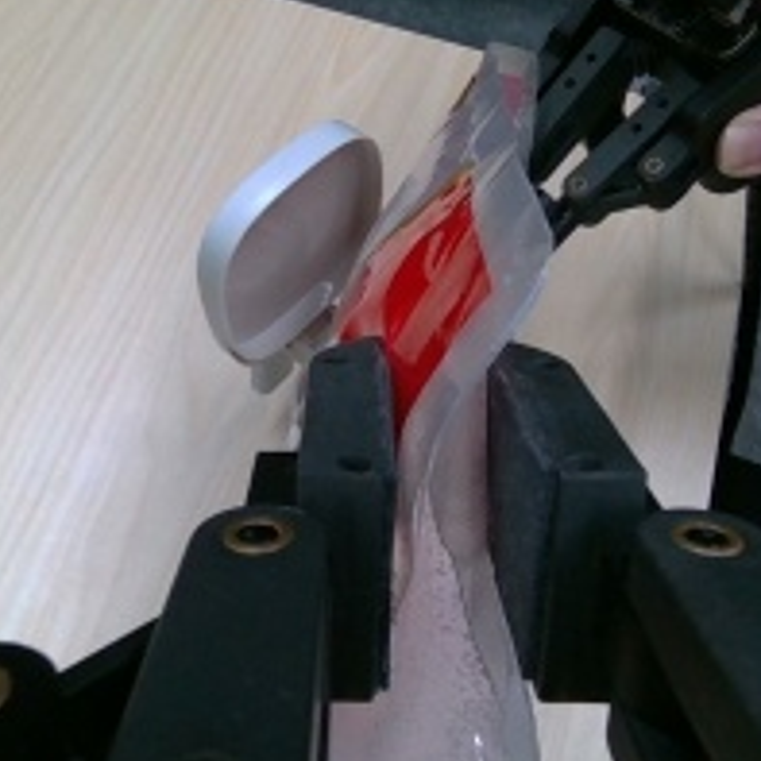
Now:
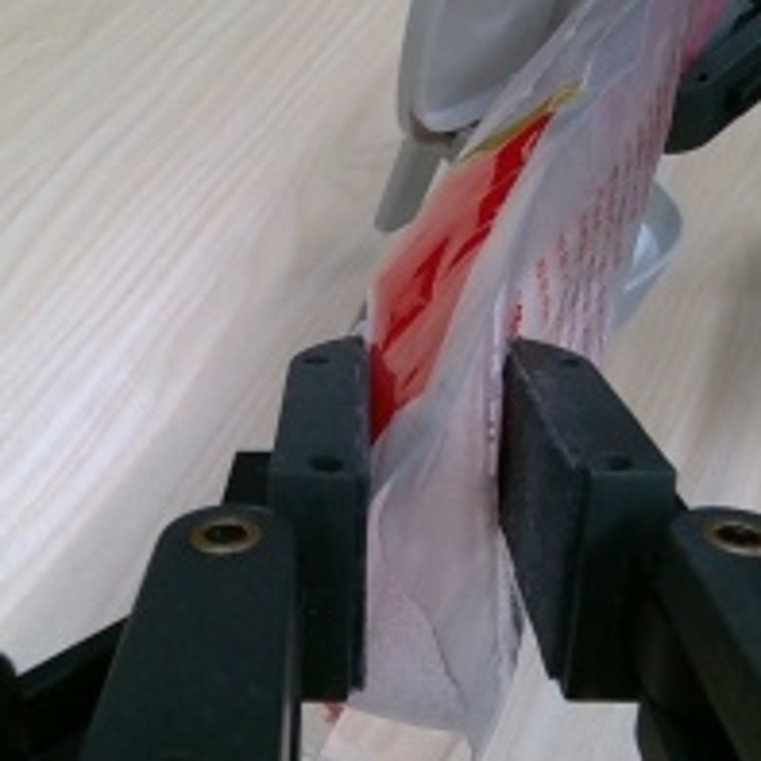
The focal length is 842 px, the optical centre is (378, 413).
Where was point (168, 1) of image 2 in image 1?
[22, 164]
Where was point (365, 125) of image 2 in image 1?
hidden
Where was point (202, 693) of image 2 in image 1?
on the gripper
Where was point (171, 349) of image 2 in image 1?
[90, 550]
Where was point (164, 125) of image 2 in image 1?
[42, 307]
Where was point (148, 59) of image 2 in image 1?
[14, 236]
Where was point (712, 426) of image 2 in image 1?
hidden
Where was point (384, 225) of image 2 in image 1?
[264, 385]
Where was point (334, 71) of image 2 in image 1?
[198, 200]
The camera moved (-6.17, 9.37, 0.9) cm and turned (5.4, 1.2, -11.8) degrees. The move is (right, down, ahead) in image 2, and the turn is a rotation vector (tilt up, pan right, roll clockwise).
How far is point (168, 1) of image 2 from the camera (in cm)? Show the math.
In image 1: (22, 164)
Lens distortion: small
Without the rotation = (22, 164) rotated by (-5.4, -1.2, 11.8) degrees = (61, 179)
Parallax in y = 179 − 1 = 178 px
Pixels from centre = 179 − 413 = -234 px
Depth = (focal length × move down − pixels from centre × move ahead) / parallax = (842 × 9.37 − (-234) × 0.9) / 178 = (7889.54 − (-210.6)) / 178 = 8100.14 / 178 = 45.5 cm
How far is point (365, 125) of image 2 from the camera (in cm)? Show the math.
In image 1: hidden, so can't triangulate
Depth by eye ≈ 43.8 cm
